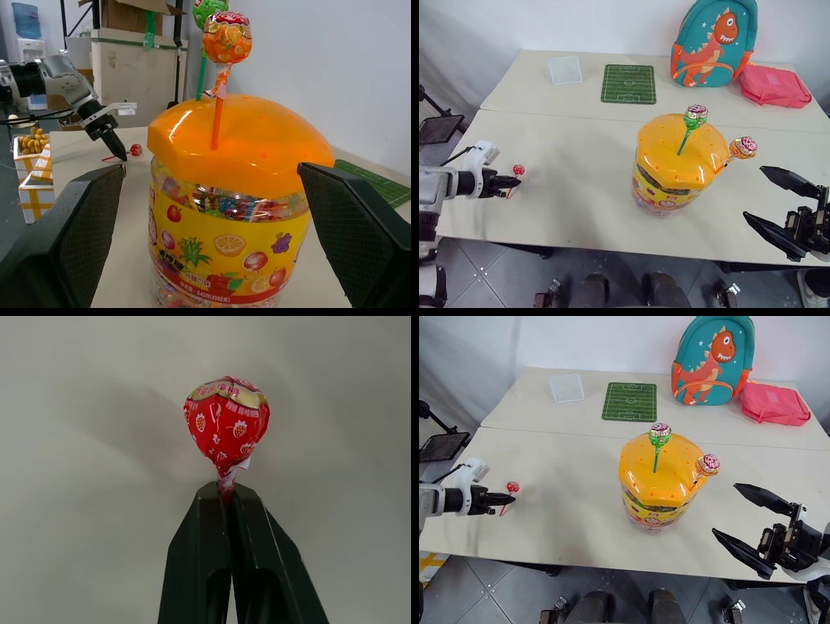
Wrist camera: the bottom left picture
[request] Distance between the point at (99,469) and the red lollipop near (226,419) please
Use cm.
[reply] Estimated: 5.8cm.
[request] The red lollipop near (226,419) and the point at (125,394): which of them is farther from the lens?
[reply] The point at (125,394) is more distant.
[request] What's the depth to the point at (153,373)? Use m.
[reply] I'd say 0.100m.
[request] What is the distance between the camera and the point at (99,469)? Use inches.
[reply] 4.0in.
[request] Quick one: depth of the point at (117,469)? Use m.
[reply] Approximately 0.103m.
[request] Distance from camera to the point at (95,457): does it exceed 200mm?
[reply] No
